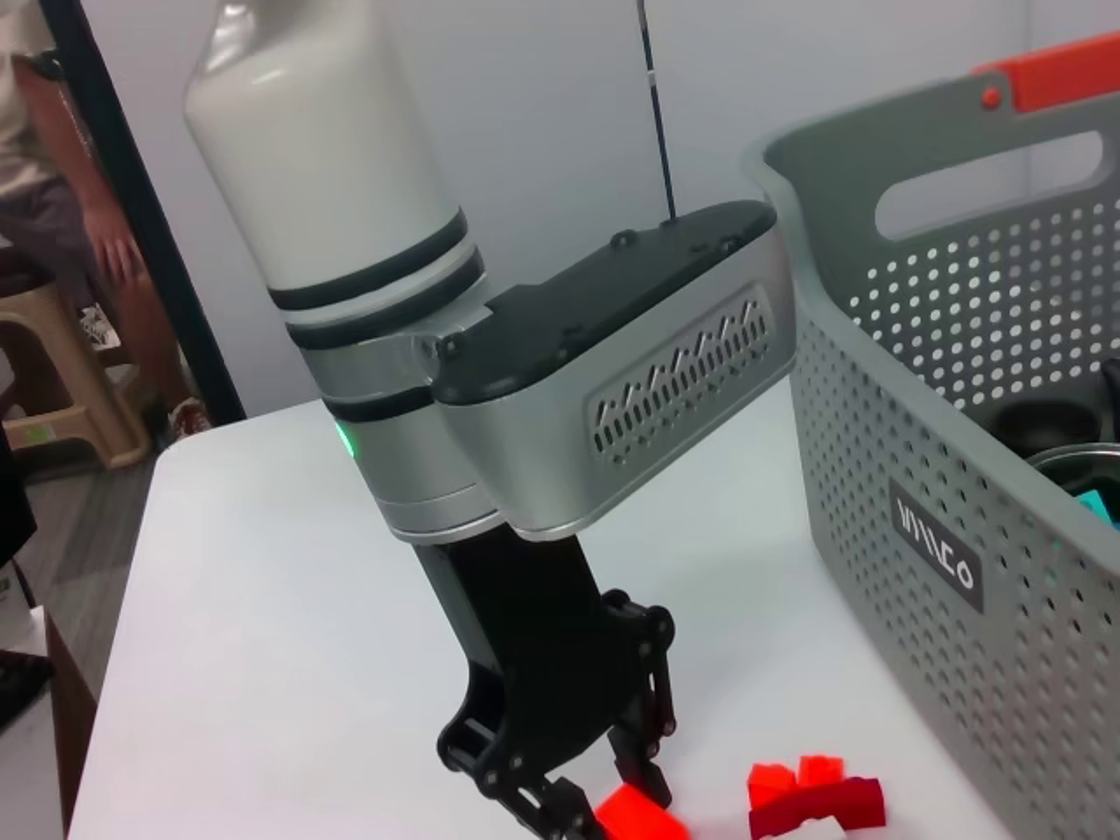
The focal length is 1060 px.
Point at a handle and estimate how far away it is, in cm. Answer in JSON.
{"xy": [1075, 70], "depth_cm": 46.5}
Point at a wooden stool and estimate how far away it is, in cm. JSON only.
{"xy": [67, 398], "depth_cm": 240.4}
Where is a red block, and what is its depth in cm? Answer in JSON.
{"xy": [853, 800], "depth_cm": 37.2}
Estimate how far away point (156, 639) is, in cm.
56.2
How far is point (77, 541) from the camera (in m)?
2.188
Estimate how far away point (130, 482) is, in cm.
235.4
